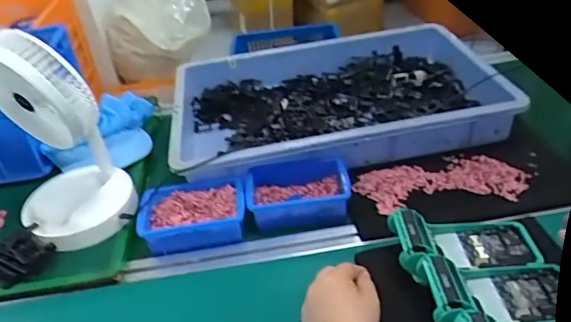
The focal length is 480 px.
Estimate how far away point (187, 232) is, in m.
0.689
